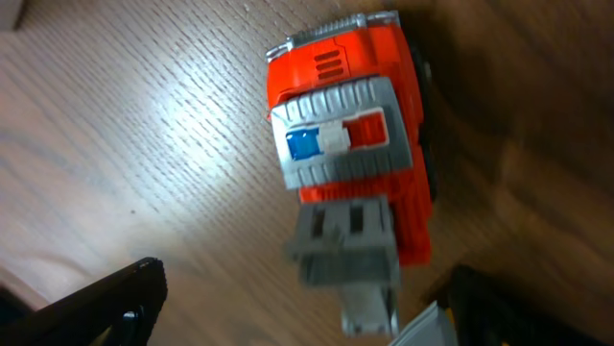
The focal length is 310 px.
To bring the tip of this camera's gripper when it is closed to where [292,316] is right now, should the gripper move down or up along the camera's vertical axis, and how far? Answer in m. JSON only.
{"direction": "down", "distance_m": 0.070}

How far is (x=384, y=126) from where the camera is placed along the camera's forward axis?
0.09 metres

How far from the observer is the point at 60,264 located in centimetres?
25.8

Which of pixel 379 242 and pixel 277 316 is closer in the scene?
pixel 379 242

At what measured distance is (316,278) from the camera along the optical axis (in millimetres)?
83

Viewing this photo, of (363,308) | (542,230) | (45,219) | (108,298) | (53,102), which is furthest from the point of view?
(45,219)

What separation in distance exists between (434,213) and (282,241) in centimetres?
9.3

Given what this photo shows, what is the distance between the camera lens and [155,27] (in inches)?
6.35

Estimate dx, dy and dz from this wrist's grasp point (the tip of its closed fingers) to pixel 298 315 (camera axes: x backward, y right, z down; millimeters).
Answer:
(-128, -4, 69)

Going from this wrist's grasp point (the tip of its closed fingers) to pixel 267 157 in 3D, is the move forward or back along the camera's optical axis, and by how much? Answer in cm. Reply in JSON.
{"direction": "forward", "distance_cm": 8.3}

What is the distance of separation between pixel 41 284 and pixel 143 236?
139 millimetres

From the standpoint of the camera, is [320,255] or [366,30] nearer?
[320,255]

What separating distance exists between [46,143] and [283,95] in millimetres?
195

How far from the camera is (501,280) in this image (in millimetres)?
178

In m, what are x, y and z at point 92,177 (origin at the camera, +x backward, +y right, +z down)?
(-0.212, -0.145, 0.004)

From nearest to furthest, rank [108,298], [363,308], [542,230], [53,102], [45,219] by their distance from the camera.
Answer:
[108,298]
[363,308]
[542,230]
[53,102]
[45,219]

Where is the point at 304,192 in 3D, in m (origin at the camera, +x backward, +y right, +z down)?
(-0.106, 0.000, 0.007)

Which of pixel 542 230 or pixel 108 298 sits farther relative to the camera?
pixel 542 230

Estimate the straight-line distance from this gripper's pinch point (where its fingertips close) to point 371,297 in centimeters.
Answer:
2.4

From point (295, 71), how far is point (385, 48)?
0.03m

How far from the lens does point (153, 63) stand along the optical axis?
0.17 m

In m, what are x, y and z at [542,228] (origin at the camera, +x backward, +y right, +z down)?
(-0.161, 0.125, 0.030)

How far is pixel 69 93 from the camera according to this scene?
0.19m

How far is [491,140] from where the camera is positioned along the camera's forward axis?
150mm

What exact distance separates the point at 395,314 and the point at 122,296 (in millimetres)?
84

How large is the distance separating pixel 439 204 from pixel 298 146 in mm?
107

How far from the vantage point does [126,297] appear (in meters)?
0.08
